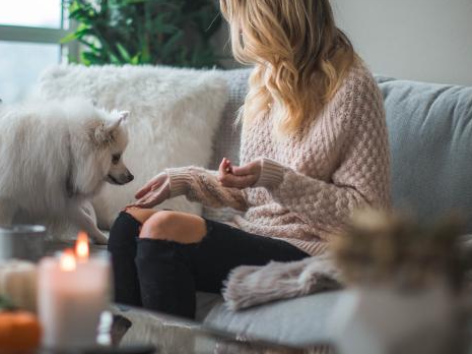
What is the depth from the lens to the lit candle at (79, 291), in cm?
110.0
